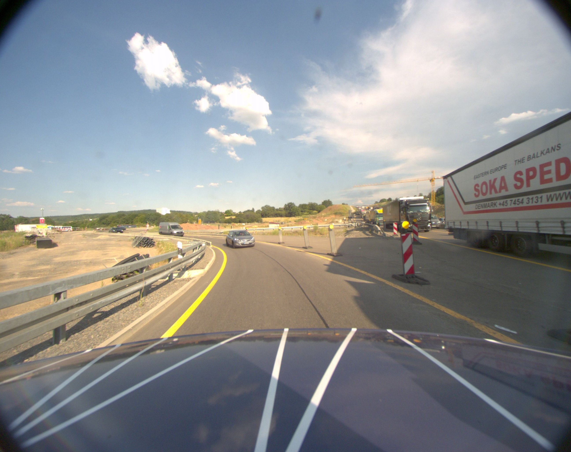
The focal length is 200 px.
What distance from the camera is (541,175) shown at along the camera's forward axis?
584 centimetres

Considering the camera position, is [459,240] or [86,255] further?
[86,255]

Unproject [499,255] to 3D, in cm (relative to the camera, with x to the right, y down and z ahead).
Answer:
(863, 109, 811)

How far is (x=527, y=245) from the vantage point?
6568 millimetres

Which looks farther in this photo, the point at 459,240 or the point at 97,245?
the point at 97,245

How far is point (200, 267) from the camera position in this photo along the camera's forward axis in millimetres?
9214

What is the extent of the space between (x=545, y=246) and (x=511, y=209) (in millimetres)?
1433

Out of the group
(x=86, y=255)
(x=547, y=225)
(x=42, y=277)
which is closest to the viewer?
(x=547, y=225)

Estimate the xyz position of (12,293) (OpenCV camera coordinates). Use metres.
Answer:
(-12.33, 2.93, 9.01)

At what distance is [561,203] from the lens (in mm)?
5322

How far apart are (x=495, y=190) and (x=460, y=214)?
297cm

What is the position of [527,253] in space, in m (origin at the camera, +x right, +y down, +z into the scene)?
(7.84, 0.81, 6.53)

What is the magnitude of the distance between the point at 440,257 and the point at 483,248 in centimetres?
234

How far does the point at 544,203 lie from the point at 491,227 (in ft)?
8.35

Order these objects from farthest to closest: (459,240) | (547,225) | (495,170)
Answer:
(459,240), (495,170), (547,225)

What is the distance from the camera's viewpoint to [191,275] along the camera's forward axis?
7.76 m

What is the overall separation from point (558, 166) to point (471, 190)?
4.21 metres

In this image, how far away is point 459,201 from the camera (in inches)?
411

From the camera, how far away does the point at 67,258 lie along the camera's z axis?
1836 cm

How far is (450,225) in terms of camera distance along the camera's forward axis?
11.6 meters

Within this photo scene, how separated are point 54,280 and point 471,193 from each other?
22652 mm

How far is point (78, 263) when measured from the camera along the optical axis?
16.1m

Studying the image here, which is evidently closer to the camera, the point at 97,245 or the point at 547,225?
the point at 547,225
